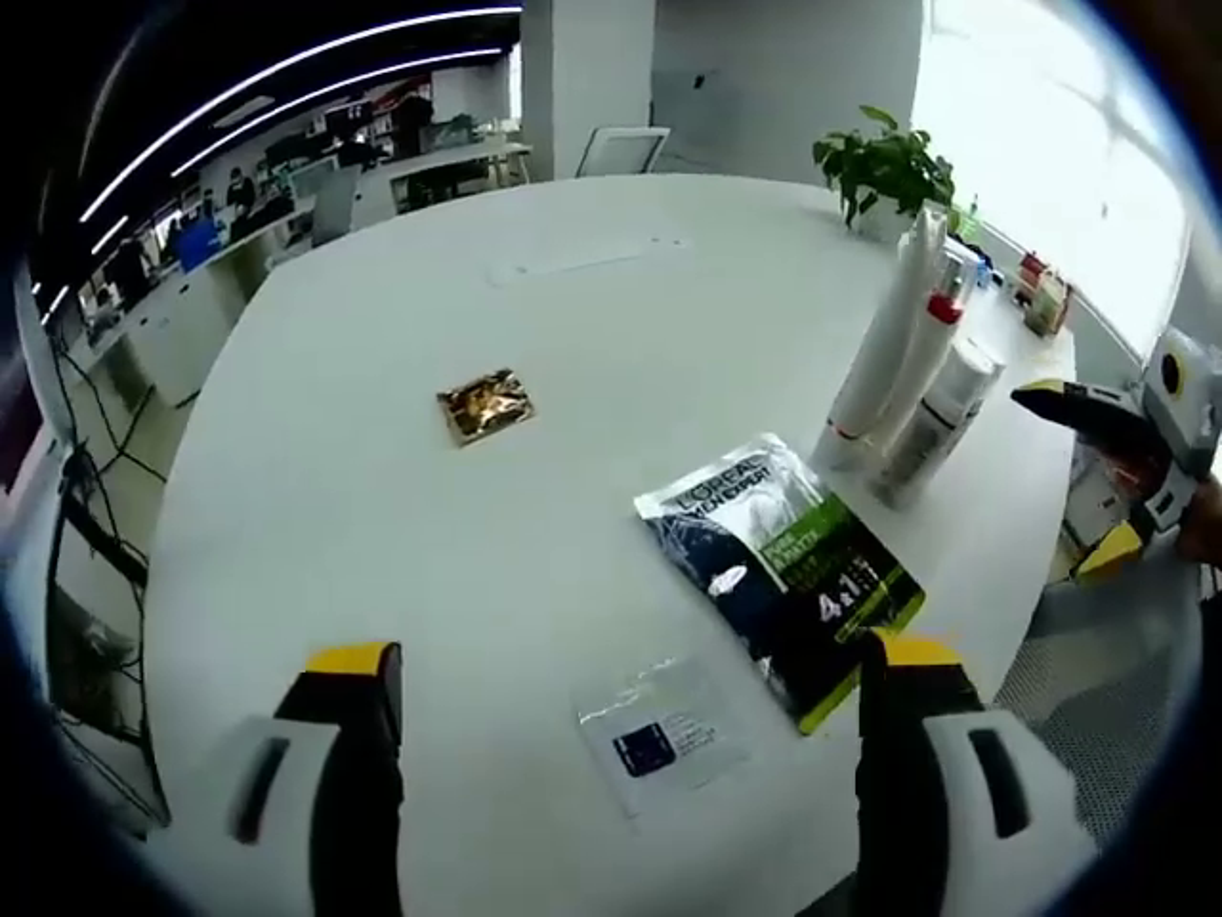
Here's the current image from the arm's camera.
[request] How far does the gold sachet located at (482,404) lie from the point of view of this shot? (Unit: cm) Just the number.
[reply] 28.9
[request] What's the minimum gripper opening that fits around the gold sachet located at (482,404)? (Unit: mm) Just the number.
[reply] 62
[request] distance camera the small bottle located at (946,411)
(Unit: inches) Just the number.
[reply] 6.7
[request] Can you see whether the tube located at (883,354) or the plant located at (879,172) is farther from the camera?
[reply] plant
